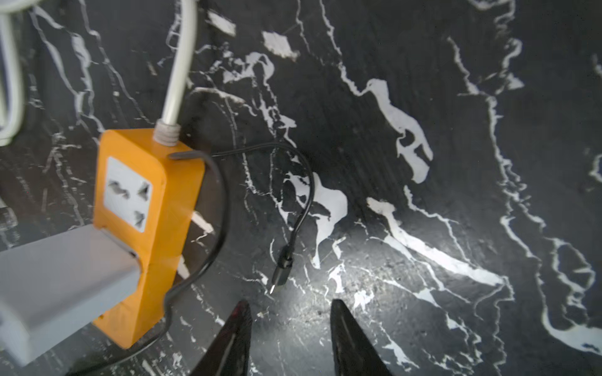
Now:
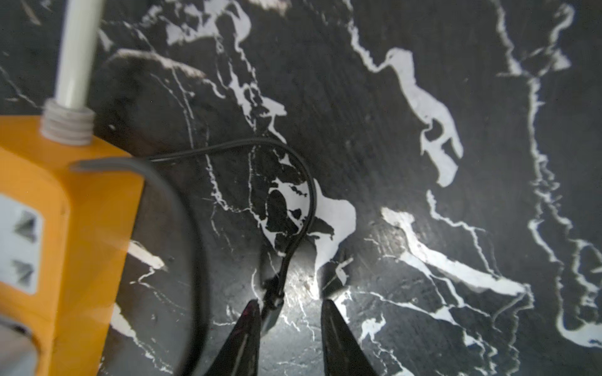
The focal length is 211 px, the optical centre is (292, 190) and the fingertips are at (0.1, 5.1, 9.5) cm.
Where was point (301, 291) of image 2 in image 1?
[306, 260]
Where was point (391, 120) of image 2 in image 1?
[372, 130]
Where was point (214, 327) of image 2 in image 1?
[243, 282]
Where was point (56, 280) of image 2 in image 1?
[154, 226]
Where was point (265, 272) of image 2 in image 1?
[279, 241]
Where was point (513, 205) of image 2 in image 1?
[483, 202]
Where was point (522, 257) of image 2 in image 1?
[498, 250]
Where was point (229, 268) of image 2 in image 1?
[255, 237]
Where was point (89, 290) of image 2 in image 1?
[168, 239]
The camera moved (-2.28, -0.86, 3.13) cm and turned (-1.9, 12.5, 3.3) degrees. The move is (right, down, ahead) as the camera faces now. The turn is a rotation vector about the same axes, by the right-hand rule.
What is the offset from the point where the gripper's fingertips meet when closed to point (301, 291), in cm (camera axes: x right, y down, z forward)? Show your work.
In image 1: (306, 260)
Lens distortion: small
With the camera's turn undone = (306, 260) rotated by (1.9, -12.5, -3.3) degrees = (264, 253)
Shift in y = 253 - 291 = -38 px
Pixels from centre = 253 - 190 = 63 px
Depth = (focal length * move down - pixels from centre * move ahead) / shift = (211 * (-0.86) - 63 * 3.13) / (-38) = (-181.46 - 197.19) / (-38) = -378.65 / (-38) = 10.0 cm
Right of the camera: about 0.5 cm
Down from the camera: about 4.4 cm
Offset = (right, down, depth) - fingertips = (0.5, 4.4, 10.0) - (0.1, 5.1, 9.5) = (0.4, -0.7, 0.5) cm
Would the fingertips close on that exact spot? maybe
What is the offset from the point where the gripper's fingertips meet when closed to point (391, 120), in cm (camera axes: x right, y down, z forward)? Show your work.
In image 1: (372, 130)
Lens distortion: small
With the camera's turn undone = (372, 130) rotated by (1.9, -12.5, -3.3) degrees = (320, 123)
Shift in x = 320 - 391 = -71 px
Pixels from centre = 320 - 292 = 28 px
Depth = (focal length * move right - pixels from centre * move ahead) / shift = (211 * (-2.28) - 28 * 3.13) / (-71) = (-481.08 - 87.64) / (-71) = -568.72 / (-71) = 8.0 cm
Right of the camera: about 3.8 cm
Down from the camera: about -2.5 cm
Offset = (right, down, depth) - fingertips = (3.8, -2.5, 8.0) - (0.1, 5.1, 9.5) = (3.7, -7.6, -1.5) cm
Would the fingertips close on that exact spot? no
